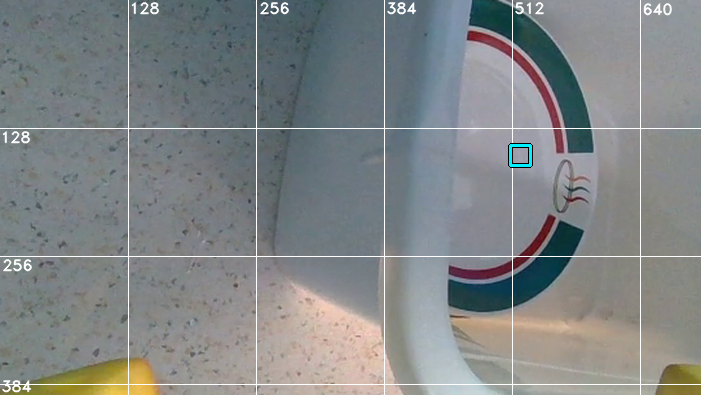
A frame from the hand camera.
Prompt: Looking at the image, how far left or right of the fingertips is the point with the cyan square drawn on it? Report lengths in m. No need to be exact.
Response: Right: 0.07 meters

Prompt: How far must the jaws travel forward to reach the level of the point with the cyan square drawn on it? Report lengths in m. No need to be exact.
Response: About 0.23 meters

